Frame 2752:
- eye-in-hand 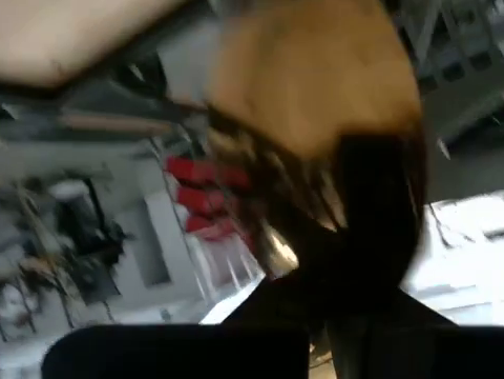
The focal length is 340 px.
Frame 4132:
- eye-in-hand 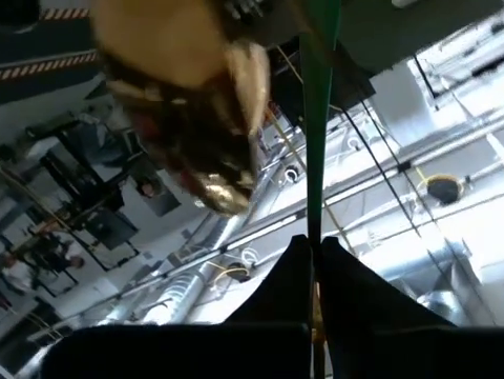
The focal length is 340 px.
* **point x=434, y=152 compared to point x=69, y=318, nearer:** Point x=434, y=152
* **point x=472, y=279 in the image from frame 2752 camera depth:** 9.6 ft
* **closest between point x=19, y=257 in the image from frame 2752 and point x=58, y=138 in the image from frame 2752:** Point x=58, y=138 in the image from frame 2752
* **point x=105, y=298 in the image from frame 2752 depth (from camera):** 11.9 ft
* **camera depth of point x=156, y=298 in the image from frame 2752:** 12.3 ft
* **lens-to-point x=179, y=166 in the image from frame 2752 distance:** 11.2 ft
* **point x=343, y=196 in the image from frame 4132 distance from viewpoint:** 12.5 ft
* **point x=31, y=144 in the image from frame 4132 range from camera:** 10.9 ft
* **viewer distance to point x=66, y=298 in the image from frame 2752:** 12.3 ft
